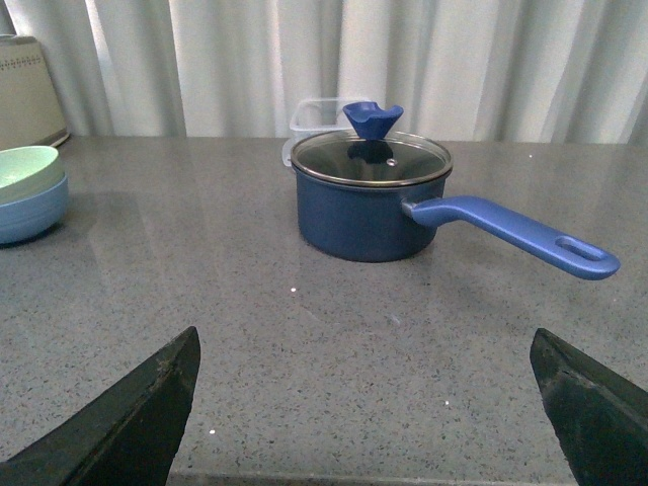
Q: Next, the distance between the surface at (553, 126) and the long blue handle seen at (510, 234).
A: 64.3 cm.
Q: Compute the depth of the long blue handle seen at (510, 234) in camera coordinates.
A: 27.6 cm.
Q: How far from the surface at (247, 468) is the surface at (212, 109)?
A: 70.7 cm.
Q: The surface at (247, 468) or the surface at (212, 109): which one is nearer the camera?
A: The surface at (247, 468).
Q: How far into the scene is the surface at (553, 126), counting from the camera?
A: 78.4 cm.
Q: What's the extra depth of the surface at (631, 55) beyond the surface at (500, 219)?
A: 42.4 cm.
